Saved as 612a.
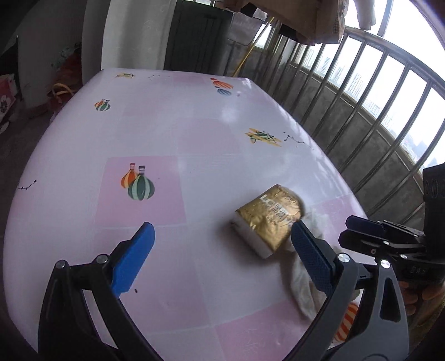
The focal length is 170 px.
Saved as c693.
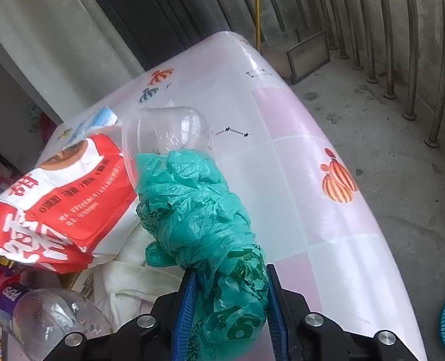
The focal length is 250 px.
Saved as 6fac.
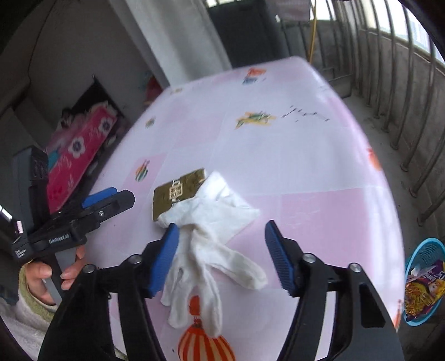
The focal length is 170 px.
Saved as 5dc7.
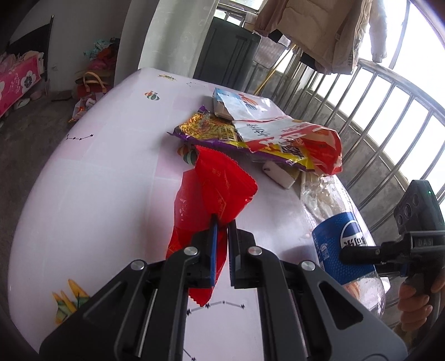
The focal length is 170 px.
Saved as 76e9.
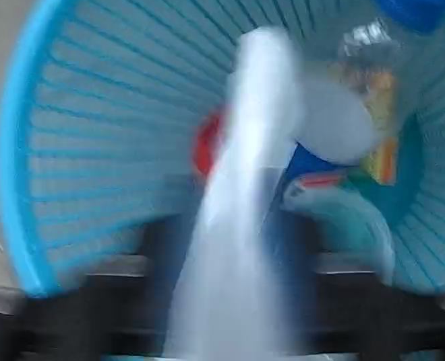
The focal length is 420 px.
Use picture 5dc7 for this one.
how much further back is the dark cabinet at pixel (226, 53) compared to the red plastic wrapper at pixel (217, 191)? Seen from the camera, the dark cabinet at pixel (226, 53) lies further off than the red plastic wrapper at pixel (217, 191) by about 0.727m.
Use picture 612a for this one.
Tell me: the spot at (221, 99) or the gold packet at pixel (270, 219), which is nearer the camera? Of the spot at (221, 99) and the gold packet at pixel (270, 219), the shallower in depth is the gold packet at pixel (270, 219).
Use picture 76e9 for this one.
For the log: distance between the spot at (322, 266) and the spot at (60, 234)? The Euclidean distance from the spot at (322, 266) to the spot at (60, 234) measures 0.147m.
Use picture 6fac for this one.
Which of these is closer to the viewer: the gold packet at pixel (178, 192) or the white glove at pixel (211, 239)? In the depth comparison of the gold packet at pixel (178, 192) and the white glove at pixel (211, 239), the closer one is the white glove.
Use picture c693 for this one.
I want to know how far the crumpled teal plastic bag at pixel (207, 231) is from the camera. The estimated depth of the crumpled teal plastic bag at pixel (207, 231) from the camera is 0.107m.
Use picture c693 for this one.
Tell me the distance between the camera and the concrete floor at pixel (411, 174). The concrete floor at pixel (411, 174) has a depth from the camera of 0.605m.
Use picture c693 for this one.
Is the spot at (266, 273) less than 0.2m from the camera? Yes.
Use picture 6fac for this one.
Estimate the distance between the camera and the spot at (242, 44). The scene depth at the spot at (242, 44) is 0.735m.
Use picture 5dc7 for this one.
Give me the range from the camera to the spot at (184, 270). The spot at (184, 270) appears at a camera distance of 0.062m.
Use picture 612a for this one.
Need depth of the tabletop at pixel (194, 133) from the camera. The z-distance from the camera to the tabletop at pixel (194, 133) is 0.262m.
